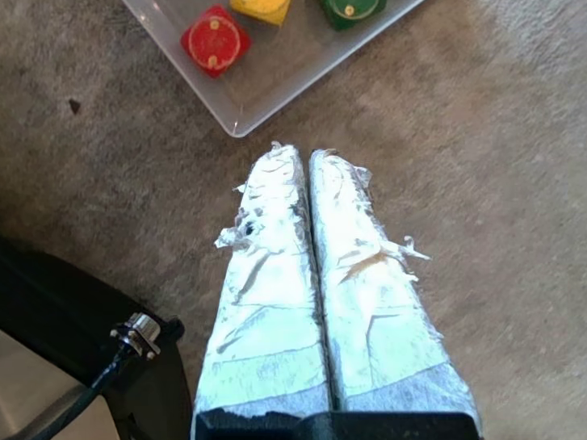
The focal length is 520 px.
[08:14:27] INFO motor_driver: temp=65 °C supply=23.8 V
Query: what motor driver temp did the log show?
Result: 65 °C
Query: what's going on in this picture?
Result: a gripper with two fingers wrapped in worn silvery tape points toward a clear plastic tray holding red, yellow and green blocks on a brownish carpet-like surface, with a black object and a cable connector at the lower left.
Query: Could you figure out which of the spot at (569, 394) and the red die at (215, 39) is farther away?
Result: the spot at (569, 394)
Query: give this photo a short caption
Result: taped gripper fingers near a tray of colorful blocks
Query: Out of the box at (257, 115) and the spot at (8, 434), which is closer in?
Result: the spot at (8, 434)
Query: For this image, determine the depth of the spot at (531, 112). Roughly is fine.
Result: roughly 535 mm
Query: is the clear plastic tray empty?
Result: no, it has some colorful blocks in it.
